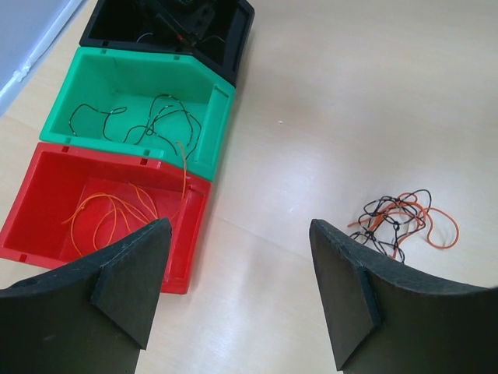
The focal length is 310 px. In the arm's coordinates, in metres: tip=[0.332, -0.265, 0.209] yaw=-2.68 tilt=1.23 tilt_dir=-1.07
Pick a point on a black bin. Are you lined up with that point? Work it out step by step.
Black bin: at (120, 23)
Where the gripper would land if lowered straight down: (269, 265)
Offset right in the image ≈ -0.179 m
Offset up in the image ≈ 0.301 m
Image right, in the arm's axes = (cos(yaw), sin(yaw)) = (cos(-2.68), sin(-2.68)) = (-0.895, -0.445)
Image up, in the arm's axes = (-sin(yaw), cos(yaw)) = (0.445, -0.895)
Move = offset right * image right + offset up * image up = -0.179 * (-0.895, -0.445) + 0.301 * (0.445, -0.895) = (0.294, -0.190) m
Target = tip + move = (0.332, -0.265) + (0.294, -0.190) = (0.626, -0.455) m
Length of the move = sqrt(0.294^2 + (-0.190)^2) = 0.350 m
Lined up (within 0.02 m)? 0.350 >= 0.02, so no
